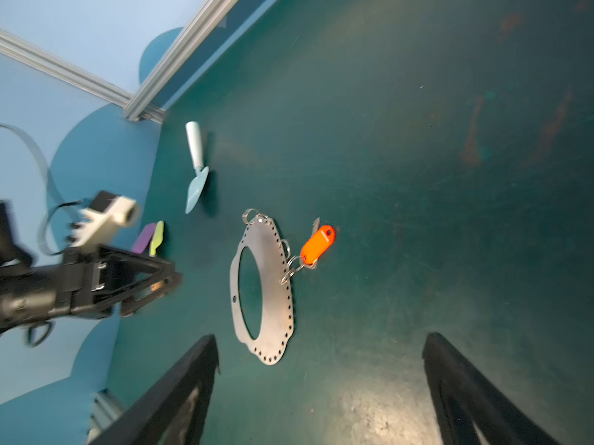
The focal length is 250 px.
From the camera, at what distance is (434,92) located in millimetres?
214

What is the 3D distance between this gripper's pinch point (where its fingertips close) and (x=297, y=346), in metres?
0.19

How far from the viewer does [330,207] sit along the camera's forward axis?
27.6cm

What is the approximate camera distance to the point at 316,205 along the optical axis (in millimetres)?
292

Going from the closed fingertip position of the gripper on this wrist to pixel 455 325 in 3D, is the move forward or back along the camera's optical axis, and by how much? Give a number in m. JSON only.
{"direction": "forward", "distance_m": 0.079}

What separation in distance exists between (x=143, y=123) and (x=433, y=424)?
0.95m

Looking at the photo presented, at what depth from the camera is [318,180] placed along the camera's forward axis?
296 mm

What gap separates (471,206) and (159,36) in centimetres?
71.3

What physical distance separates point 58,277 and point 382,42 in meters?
0.43

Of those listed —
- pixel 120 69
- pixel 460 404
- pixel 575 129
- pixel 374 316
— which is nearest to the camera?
pixel 460 404

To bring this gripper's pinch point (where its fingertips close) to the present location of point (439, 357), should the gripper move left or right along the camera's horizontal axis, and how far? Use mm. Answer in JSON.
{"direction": "right", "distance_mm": 40}

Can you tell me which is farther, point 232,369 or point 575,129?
point 232,369

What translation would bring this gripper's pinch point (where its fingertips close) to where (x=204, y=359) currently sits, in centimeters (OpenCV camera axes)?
(-3.6, -0.3, -1.3)

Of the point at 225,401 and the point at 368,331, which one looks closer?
the point at 368,331

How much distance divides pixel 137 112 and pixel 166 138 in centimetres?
10.9

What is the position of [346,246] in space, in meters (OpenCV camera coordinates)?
(0.051, 0.022, 0.253)

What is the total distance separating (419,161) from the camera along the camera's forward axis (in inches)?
8.41

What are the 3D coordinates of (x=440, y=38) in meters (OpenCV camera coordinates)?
(0.138, -0.166, 0.218)

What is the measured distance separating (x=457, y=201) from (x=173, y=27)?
2.178 feet

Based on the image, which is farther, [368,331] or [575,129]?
[368,331]

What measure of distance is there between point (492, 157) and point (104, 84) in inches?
36.82

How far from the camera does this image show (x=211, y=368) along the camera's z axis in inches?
3.73

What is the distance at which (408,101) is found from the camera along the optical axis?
23.0 cm

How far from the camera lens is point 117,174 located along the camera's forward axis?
2.430 ft

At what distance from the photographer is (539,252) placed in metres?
0.15

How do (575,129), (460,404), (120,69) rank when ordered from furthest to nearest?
(120,69) → (575,129) → (460,404)

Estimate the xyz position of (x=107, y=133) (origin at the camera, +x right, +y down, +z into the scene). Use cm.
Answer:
(-53.2, -23.8, 73.4)
